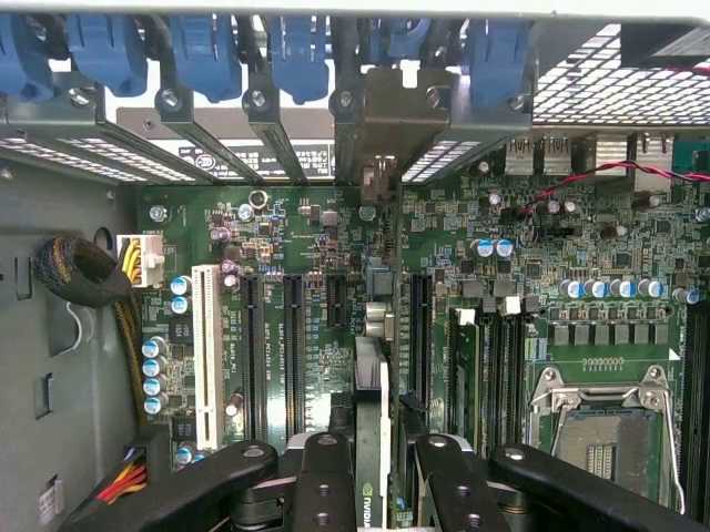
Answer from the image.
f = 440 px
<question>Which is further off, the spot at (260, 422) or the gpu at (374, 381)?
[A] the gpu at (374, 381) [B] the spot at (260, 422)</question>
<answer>[B]</answer>
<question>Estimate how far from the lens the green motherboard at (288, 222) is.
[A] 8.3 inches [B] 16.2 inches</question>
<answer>[A]</answer>
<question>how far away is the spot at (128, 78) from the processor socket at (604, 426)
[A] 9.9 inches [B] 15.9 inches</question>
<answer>[A]</answer>
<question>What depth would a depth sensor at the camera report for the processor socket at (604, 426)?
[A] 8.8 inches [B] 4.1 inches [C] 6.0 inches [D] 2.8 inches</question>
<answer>[A]</answer>
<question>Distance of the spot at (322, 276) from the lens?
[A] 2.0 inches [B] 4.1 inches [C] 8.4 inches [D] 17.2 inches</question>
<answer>[C]</answer>
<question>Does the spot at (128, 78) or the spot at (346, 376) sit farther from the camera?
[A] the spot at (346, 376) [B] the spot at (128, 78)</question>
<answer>[A]</answer>
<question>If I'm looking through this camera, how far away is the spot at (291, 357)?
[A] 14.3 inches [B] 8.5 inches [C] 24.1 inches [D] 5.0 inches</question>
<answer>[B]</answer>
